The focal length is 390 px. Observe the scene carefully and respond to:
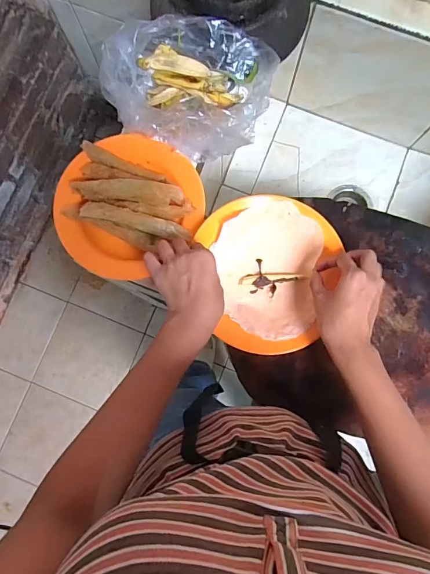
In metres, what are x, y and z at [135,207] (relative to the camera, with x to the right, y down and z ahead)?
(-0.114, -0.113, 0.557)

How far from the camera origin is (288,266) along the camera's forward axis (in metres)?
0.554

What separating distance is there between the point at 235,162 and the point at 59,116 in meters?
0.697

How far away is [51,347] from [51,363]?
55 millimetres

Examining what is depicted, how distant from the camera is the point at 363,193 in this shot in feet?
2.886

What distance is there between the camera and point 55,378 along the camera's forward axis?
1.307 metres

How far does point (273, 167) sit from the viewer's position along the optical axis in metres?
0.890

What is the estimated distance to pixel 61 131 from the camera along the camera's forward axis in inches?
50.12

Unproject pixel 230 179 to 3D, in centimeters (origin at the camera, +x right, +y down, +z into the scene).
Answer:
(3.5, -24.4, 88.7)

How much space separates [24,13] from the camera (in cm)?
98.4

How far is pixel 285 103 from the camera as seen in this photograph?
904 millimetres

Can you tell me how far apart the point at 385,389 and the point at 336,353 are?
5.9 centimetres

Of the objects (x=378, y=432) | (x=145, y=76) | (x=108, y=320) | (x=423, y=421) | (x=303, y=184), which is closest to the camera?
(x=378, y=432)

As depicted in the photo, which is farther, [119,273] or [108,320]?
[108,320]

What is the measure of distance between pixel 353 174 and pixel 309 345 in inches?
21.05

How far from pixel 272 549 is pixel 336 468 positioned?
8.08 inches

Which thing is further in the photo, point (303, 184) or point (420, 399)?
point (303, 184)

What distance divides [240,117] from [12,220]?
93.3 cm

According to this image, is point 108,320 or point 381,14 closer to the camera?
point 381,14

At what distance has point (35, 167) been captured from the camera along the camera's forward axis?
122.0cm

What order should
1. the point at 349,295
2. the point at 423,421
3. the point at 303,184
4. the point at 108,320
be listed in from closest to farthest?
the point at 349,295, the point at 423,421, the point at 303,184, the point at 108,320

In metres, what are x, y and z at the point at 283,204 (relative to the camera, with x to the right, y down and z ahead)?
(0.094, -0.113, 0.537)

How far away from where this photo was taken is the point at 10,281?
1.304 m
